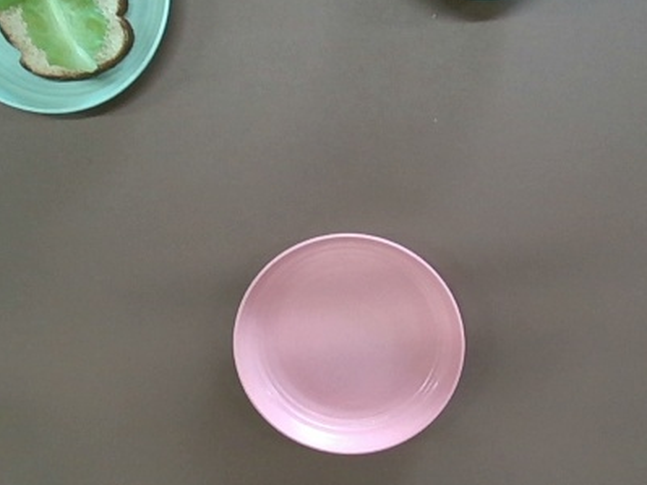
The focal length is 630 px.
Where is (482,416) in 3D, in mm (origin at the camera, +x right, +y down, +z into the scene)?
(146, 159, 560)

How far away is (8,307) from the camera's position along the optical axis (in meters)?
0.581

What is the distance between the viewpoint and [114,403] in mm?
588

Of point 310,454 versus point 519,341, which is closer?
point 519,341

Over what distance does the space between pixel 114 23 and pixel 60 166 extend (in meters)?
0.129

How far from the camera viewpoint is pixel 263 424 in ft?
1.902

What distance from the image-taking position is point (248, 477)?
0.590 meters

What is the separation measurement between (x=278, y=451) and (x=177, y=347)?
13.4cm

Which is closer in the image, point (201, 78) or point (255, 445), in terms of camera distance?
point (201, 78)

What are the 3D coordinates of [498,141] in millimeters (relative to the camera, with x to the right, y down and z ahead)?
(147, -84, 520)

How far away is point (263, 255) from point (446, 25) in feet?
0.804

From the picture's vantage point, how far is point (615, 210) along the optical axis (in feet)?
1.704

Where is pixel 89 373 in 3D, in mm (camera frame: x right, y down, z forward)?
(-211, 120, 585)

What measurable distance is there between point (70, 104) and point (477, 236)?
13.86 inches

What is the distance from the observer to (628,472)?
55.6 centimetres

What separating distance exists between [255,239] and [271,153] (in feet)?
0.246

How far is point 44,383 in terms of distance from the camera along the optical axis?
1.938ft

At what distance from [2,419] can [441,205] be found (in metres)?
0.448

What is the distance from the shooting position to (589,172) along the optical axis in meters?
0.517

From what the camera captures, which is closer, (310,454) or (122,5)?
(122,5)

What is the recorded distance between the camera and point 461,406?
22.06 inches
